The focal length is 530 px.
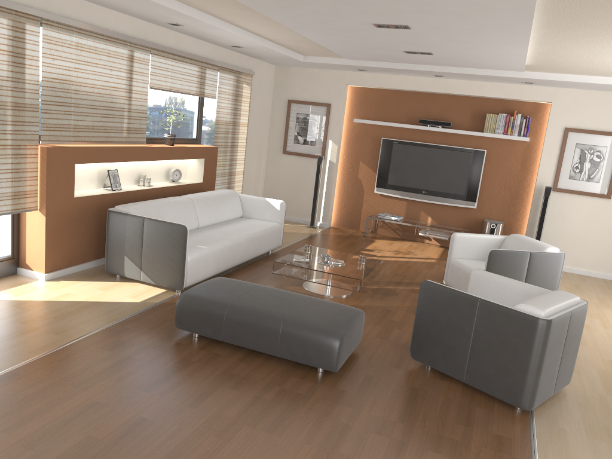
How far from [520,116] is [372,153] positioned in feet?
7.39

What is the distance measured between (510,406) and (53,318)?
333cm

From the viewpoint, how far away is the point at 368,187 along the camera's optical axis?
28.4ft

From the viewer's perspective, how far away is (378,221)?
870cm

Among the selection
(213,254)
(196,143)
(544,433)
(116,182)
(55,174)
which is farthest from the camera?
(196,143)

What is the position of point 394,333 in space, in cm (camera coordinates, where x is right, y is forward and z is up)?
(75, 449, -88)

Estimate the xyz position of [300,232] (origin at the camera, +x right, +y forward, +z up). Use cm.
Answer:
(-8, 813, -5)

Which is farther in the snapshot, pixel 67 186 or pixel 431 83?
pixel 431 83

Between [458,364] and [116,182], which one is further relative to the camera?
[116,182]

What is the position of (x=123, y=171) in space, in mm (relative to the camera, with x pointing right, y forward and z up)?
(-2035, 5907, 649)

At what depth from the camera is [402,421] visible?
10.3 feet

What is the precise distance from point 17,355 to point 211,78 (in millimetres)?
4545

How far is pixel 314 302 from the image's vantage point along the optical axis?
4.00 meters

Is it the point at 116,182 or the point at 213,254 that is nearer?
the point at 213,254

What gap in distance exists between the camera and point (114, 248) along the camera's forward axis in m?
4.98

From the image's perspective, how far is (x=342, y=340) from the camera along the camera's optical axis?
3.51 meters

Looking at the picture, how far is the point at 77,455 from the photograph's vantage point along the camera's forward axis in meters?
2.51

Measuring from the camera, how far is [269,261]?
6302 millimetres

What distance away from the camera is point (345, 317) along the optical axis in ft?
12.4

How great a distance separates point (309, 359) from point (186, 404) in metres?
0.88

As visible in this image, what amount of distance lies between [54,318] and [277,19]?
3.07 meters

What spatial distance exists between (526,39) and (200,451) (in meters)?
3.88

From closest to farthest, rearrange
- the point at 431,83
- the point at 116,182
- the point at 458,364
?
the point at 458,364 < the point at 116,182 < the point at 431,83
